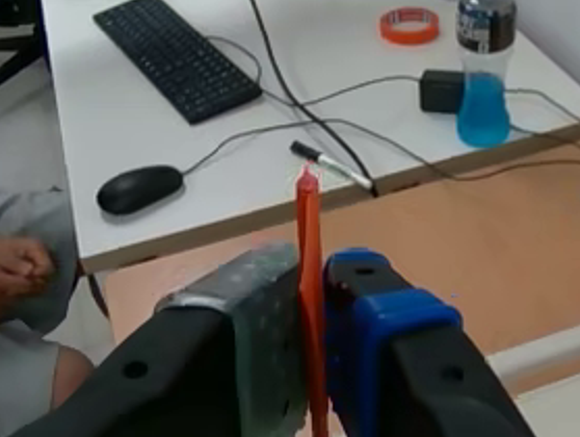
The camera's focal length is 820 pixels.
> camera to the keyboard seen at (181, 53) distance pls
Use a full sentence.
From the lens, the keyboard seen at (181, 53) is about 1267 mm away.
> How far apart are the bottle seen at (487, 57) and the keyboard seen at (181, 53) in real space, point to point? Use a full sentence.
A string stretched from the bottle seen at (487, 57) to the keyboard seen at (181, 53) would measure 506 mm.
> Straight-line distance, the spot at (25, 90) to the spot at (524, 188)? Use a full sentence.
The distance separating the spot at (25, 90) and the spot at (524, 188) is roughly 2096 mm.
